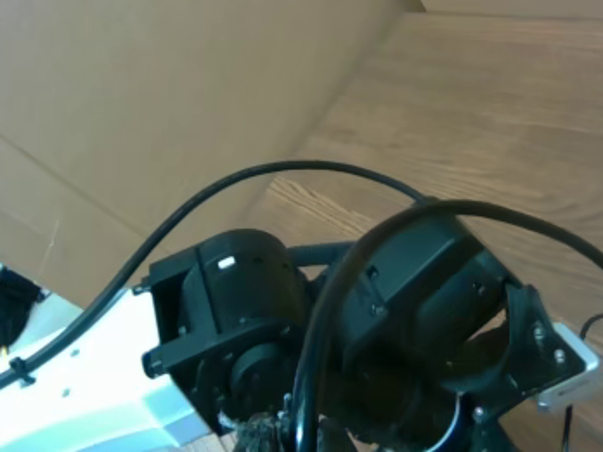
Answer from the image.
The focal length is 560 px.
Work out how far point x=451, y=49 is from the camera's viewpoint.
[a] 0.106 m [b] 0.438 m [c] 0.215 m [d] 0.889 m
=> d
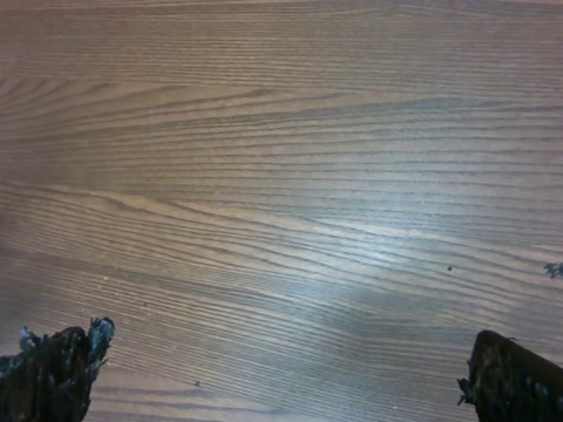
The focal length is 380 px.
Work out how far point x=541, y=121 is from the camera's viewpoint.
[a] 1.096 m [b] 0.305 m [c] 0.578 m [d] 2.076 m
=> b
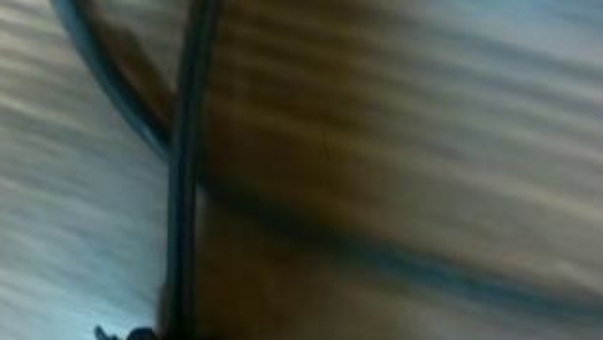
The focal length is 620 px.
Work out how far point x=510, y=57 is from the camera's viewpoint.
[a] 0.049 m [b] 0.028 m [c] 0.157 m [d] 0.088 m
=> d
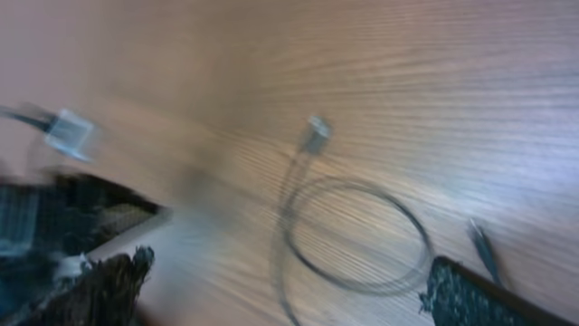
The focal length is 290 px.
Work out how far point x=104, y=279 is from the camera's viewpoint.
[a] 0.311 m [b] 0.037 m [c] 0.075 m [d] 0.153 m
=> c
